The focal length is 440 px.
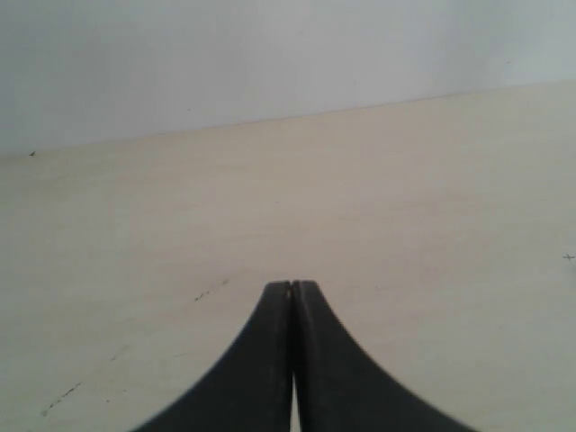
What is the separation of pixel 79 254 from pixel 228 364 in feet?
1.349

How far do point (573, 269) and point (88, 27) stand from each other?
592 mm

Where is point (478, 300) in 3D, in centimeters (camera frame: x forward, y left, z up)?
(35.5, -15.3, -8.3)

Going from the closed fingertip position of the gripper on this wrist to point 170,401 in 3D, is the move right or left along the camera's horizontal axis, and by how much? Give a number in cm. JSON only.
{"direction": "left", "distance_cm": 7.9}

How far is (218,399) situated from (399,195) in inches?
17.42

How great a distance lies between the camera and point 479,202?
468mm

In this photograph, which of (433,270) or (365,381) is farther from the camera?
(433,270)

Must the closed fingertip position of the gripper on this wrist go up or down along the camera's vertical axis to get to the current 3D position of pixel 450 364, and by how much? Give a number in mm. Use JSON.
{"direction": "down", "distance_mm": 84}

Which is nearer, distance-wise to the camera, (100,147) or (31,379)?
(31,379)

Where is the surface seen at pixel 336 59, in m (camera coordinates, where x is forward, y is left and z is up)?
(0.647, -0.072, 0.199)

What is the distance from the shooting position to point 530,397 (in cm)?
28.4

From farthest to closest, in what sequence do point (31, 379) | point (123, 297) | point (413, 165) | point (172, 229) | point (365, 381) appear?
point (413, 165), point (172, 229), point (123, 297), point (31, 379), point (365, 381)

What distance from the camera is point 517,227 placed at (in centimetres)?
42.8

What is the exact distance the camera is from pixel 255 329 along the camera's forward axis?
0.090 metres

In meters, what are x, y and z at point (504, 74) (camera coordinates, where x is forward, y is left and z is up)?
(0.713, -0.347, 0.194)

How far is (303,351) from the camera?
8.7cm

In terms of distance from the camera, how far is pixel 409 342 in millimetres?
325

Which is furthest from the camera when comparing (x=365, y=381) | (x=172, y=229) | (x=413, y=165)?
(x=413, y=165)

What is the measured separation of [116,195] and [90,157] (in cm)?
12.6

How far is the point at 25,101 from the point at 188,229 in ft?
1.074

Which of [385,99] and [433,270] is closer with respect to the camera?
[433,270]

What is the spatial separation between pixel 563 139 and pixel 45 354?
616 mm

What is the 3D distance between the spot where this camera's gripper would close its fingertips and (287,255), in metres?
0.298

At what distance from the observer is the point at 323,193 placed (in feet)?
1.649

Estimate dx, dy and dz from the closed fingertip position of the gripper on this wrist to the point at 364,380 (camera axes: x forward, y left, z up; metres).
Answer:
(-0.048, -0.011, 0.002)

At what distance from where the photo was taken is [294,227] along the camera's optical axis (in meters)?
0.451

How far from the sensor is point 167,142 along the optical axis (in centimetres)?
64.2
